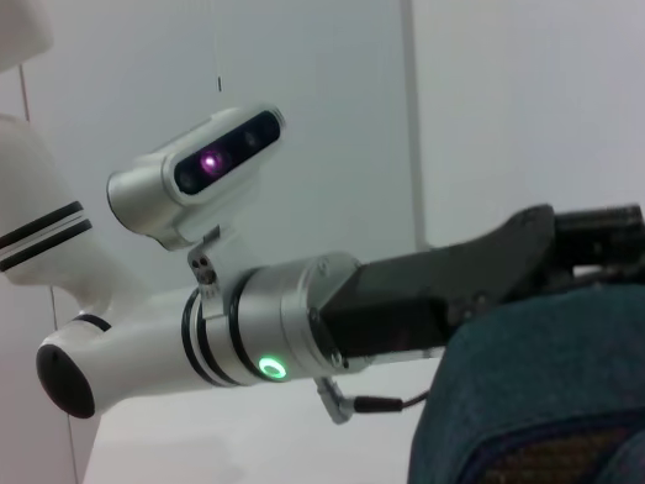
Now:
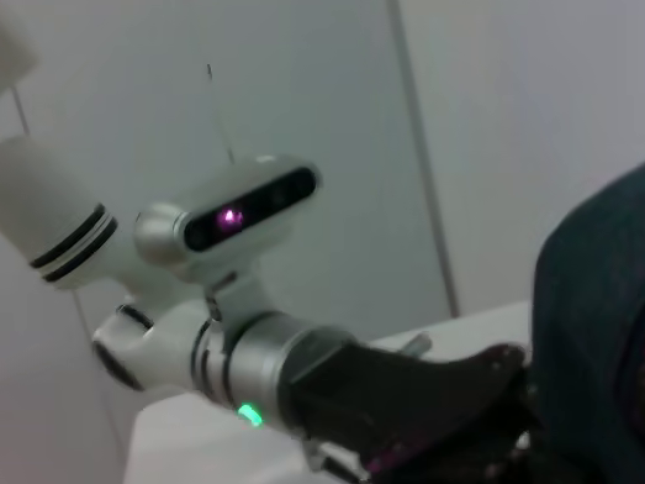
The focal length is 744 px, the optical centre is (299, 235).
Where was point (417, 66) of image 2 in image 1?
[418, 113]
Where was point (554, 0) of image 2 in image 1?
[565, 68]
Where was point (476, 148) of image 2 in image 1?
[465, 202]
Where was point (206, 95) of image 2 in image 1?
[206, 109]
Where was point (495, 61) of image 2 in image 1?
[497, 119]
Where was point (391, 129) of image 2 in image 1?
[383, 170]
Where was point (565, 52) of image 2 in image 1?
[569, 119]
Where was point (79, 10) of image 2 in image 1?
[93, 5]
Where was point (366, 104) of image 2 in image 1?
[363, 142]
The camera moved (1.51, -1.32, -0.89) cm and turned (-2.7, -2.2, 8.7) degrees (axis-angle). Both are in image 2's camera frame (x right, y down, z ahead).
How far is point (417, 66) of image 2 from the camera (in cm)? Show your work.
Same point in image 1: (418, 113)
Lens distortion: small
Without the rotation = (418, 113) rotated by (2.7, 2.2, -8.7) degrees = (426, 57)
Shift in x = 426 - 417 = 9 px, too small to triangulate
Depth ≈ 132.1 cm
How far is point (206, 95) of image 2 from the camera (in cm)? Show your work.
Same point in image 1: (206, 109)
Lens distortion: small
Without the rotation = (206, 109) rotated by (2.7, 2.2, -8.7) degrees = (213, 87)
Shift in y = 87 - 95 = -8 px, too small to triangulate
Depth ≈ 134.8 cm
